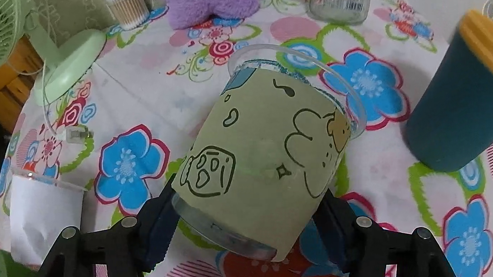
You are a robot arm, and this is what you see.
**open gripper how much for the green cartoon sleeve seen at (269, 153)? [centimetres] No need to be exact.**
Around 5 centimetres, I'd say.

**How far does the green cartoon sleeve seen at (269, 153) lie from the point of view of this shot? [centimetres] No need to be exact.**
Somewhere near 7 centimetres.

